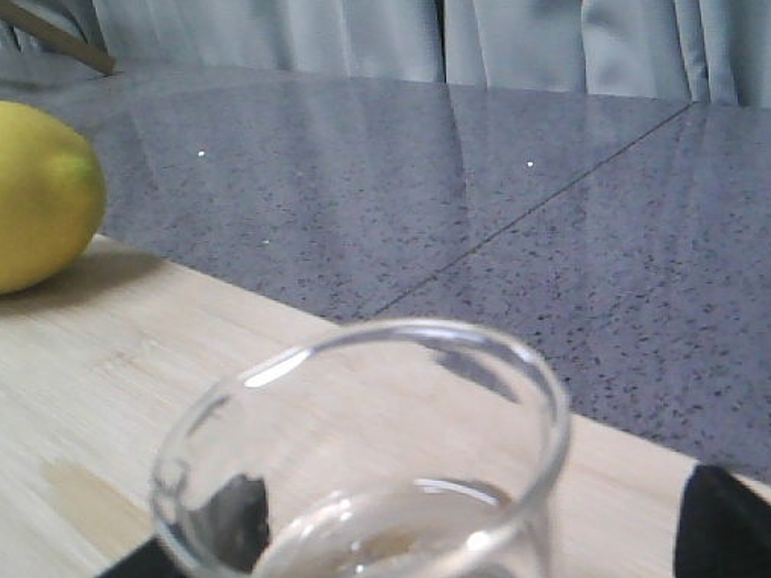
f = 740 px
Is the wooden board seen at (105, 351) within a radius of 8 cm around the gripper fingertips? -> No
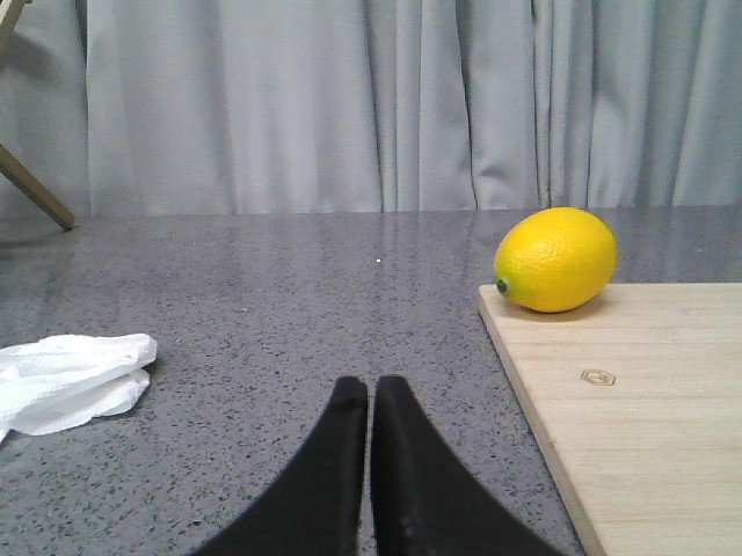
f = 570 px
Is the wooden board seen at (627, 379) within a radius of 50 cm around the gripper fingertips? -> Yes
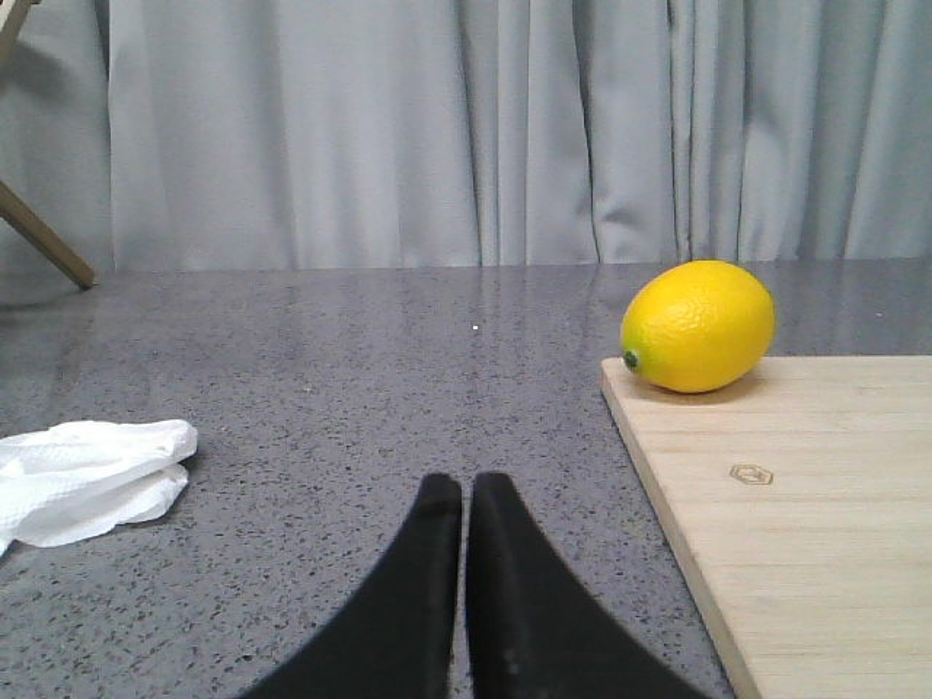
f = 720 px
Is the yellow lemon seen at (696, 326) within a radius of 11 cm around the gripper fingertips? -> No
